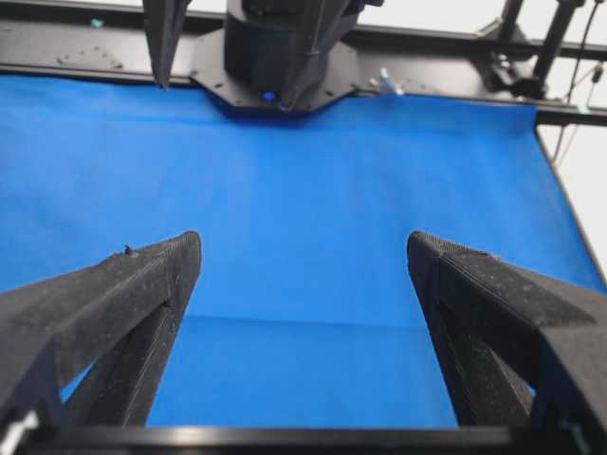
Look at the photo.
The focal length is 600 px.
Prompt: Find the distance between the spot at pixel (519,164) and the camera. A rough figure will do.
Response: 664 mm or so.

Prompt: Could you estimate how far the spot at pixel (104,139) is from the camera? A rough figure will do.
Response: Close to 635 mm.

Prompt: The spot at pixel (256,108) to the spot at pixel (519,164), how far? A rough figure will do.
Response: About 296 mm.

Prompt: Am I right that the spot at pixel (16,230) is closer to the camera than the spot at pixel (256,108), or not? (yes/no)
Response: yes

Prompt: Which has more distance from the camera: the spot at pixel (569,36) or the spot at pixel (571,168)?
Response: The spot at pixel (569,36) sits farther back.

